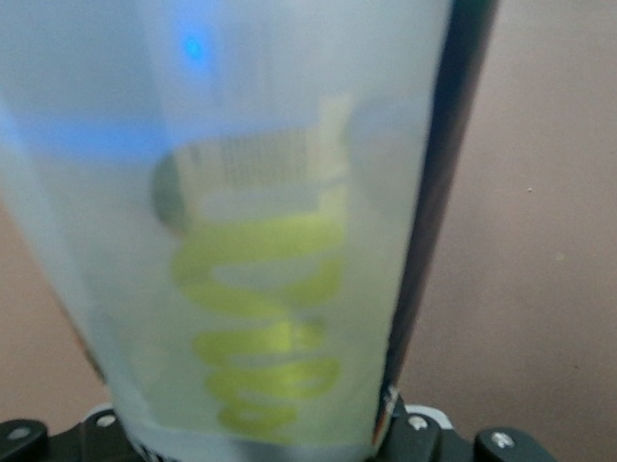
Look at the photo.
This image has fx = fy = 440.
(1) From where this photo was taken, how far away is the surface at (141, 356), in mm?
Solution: 67
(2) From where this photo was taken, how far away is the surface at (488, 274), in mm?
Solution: 223
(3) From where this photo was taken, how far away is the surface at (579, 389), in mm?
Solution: 181
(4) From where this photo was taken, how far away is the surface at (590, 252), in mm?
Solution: 230
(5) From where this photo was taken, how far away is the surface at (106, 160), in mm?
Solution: 52
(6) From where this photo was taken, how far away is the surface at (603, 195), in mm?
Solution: 259
